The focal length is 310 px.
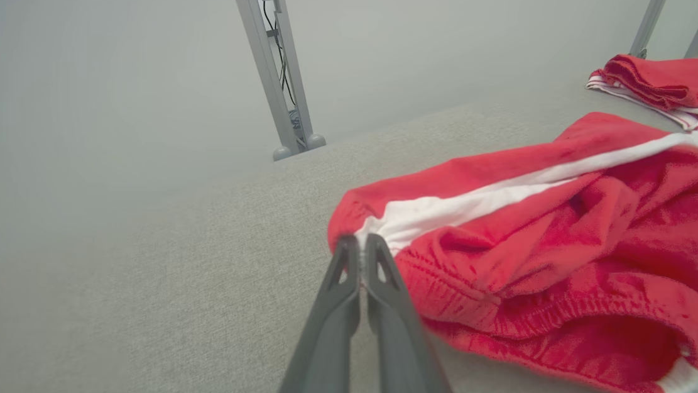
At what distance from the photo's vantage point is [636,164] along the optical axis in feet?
0.539

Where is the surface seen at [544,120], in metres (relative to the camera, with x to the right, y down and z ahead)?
(0.225, -0.088, 0.348)

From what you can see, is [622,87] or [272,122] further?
[272,122]

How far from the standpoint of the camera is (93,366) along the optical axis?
0.633ft

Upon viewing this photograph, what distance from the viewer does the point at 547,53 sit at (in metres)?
0.760

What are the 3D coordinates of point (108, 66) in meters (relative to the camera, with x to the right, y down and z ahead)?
(-0.355, -0.191, 0.477)

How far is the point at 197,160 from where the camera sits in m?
0.605

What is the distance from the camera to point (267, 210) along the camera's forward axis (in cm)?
29.1

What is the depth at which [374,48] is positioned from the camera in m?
0.619

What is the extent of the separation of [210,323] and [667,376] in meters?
0.250

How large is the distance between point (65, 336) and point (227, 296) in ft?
0.395

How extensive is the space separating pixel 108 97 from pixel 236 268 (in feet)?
1.436

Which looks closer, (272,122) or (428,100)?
(272,122)

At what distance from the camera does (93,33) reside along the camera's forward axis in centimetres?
45.0

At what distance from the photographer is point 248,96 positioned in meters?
0.578

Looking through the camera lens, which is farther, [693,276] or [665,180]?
[665,180]

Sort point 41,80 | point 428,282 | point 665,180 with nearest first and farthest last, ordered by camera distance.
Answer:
point 428,282 → point 665,180 → point 41,80

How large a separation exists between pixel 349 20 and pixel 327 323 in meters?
0.612

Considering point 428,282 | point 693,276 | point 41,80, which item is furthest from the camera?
point 41,80

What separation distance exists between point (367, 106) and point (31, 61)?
53.9cm

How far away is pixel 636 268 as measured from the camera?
5.62 inches

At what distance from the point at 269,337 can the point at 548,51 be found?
907mm

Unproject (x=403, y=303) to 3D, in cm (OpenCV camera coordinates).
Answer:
(1.3, 2.6, 7.3)
